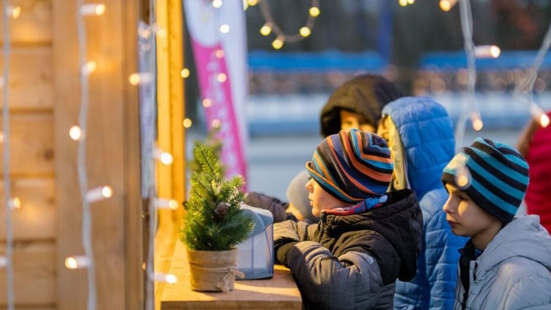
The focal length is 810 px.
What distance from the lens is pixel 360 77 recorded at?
14.4ft

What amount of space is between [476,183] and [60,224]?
4.72ft

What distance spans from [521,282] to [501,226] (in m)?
0.27

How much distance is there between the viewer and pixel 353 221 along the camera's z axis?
2.84 meters

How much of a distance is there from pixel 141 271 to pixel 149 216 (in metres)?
0.26

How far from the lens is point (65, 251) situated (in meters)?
2.39

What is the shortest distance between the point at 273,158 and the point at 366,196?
14179 millimetres

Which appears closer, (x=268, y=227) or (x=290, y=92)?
(x=268, y=227)

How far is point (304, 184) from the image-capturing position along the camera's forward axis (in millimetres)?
3671

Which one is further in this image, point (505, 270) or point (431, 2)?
point (431, 2)

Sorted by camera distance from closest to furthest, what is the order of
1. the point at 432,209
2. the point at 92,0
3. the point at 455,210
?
the point at 92,0, the point at 455,210, the point at 432,209

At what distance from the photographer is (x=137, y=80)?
7.84 feet

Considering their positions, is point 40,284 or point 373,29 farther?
point 373,29

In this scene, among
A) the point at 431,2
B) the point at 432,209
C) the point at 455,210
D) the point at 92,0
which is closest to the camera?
the point at 92,0

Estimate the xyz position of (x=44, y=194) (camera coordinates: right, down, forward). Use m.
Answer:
(-0.69, 0.12, 2.40)

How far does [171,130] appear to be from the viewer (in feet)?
16.8

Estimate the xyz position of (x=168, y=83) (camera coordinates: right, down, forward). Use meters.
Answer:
(-0.65, -0.44, 4.92)

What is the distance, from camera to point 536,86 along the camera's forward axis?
2068 centimetres

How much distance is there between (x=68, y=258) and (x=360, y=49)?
59.5 feet

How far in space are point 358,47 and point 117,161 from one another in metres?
18.1

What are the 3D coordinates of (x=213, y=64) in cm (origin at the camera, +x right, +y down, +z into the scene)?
(-44, -64, 572)

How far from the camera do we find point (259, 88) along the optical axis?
20.1m

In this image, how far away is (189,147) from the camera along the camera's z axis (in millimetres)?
8730
